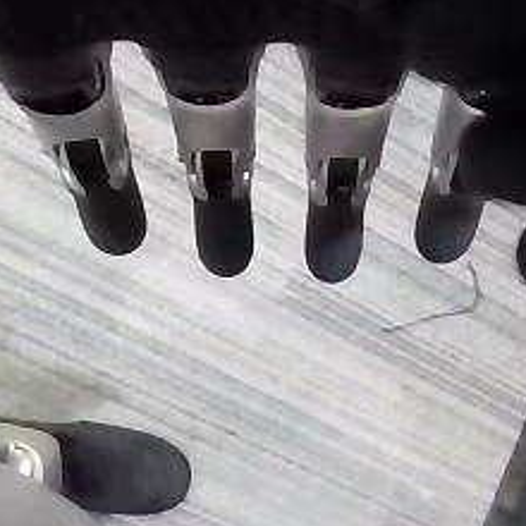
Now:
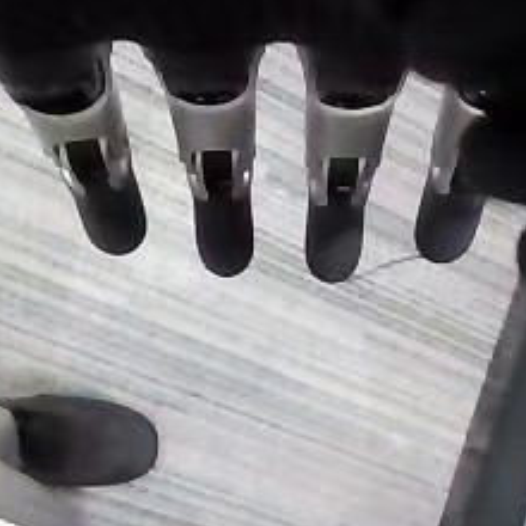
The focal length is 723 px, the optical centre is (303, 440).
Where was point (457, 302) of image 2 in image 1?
[496, 360]
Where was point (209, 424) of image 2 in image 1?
[241, 462]
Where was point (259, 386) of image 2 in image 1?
[293, 428]
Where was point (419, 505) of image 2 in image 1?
out of view
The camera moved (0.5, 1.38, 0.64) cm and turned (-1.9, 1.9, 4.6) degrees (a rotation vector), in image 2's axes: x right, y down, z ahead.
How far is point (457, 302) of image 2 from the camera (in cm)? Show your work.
Same point in image 1: (496, 360)
Lens distortion: small
With the camera's turn undone = (496, 360) rotated by (1.9, -1.9, -4.6) degrees = (463, 322)
Shift in y = 322 - 302 = 20 px
Pixels from centre = 322 - 440 = -118 px
Depth = (focal length · move down - pixels from centre · move ahead) / shift = (723 · 1.38 - (-118) · 0.64) / 20 = (997.74 - (-75.52)) / 20 = 1073.26 / 20 = 53.7 cm
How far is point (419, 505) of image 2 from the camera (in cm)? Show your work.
Same point in image 1: out of view, so can't triangulate
Depth ≈ 51.5 cm
